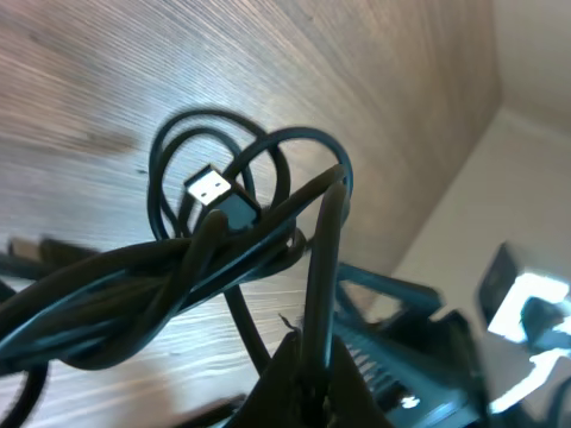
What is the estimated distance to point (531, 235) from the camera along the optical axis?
31.05 inches

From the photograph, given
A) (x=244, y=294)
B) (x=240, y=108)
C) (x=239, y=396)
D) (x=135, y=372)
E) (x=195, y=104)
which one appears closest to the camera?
(x=195, y=104)

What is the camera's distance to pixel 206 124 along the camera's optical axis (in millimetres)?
301

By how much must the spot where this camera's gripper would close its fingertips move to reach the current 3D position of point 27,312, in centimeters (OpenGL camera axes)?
(-7.7, 0.7, -1.6)

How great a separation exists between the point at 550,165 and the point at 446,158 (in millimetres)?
253

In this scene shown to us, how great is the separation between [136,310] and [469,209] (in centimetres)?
87.0

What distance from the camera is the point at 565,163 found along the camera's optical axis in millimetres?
773

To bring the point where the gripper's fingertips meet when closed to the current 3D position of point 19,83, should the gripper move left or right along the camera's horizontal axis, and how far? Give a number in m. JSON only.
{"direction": "left", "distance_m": 0.142}

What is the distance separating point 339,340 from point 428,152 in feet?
2.10

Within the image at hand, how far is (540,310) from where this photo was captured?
7.01 inches

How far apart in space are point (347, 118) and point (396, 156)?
0.581 ft

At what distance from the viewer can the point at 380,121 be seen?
486 mm

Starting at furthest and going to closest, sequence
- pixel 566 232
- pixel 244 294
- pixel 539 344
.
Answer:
pixel 566 232, pixel 244 294, pixel 539 344

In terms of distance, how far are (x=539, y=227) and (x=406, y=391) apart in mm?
771

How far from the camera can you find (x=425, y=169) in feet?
2.29

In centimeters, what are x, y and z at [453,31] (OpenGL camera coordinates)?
(22.4, 24.3, -49.4)

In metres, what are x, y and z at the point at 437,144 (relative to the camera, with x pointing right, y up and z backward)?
(0.273, 0.125, -0.674)

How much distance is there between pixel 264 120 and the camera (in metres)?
0.34

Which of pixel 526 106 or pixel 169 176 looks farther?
pixel 526 106

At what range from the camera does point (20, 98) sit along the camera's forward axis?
21.0 centimetres

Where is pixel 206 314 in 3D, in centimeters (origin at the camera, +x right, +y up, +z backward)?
(-8.9, -11.4, -44.5)

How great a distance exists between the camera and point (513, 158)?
82.7 cm

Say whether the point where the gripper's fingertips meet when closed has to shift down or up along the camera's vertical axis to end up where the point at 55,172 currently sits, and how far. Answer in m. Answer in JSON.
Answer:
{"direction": "up", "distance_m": 0.059}

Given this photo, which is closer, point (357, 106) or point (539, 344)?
point (539, 344)

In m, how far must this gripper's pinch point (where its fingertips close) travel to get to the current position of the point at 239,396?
0.63

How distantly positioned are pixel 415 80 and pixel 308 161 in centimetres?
19.9

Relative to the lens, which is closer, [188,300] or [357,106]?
[188,300]
